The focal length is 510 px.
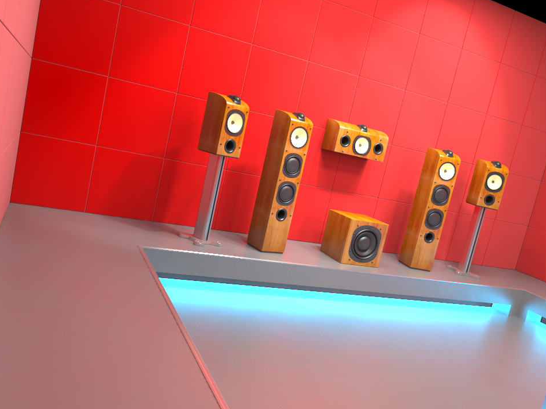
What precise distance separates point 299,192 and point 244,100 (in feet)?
3.02

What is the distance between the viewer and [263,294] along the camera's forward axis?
3.59 metres

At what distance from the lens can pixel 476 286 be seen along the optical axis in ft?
14.2

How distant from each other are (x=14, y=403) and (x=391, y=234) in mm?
3961

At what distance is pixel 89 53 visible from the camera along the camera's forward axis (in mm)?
3539

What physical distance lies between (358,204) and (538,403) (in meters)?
2.26

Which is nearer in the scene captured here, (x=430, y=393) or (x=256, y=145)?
(x=430, y=393)

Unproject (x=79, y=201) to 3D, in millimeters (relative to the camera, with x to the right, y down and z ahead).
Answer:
(-1413, -23, 3713)

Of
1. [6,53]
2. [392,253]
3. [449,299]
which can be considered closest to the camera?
[6,53]

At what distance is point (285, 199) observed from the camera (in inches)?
147

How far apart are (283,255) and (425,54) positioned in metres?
2.29

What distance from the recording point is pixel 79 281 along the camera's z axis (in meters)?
2.34

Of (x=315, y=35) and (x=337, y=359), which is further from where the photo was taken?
(x=315, y=35)

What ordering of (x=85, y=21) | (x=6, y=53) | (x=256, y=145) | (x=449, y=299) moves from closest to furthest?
1. (x=6, y=53)
2. (x=85, y=21)
3. (x=256, y=145)
4. (x=449, y=299)

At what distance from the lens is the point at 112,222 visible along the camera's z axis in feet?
11.9

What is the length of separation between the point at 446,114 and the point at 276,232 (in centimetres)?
219

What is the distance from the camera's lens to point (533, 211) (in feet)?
18.1

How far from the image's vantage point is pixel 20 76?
8.90ft

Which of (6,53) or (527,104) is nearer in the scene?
(6,53)

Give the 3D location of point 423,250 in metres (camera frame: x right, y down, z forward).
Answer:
(1.29, 0.39, 4.37)

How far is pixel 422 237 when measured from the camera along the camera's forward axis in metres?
4.35

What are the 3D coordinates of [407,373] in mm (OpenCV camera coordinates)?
(732, 920, 2782)

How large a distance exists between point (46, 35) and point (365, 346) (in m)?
2.89
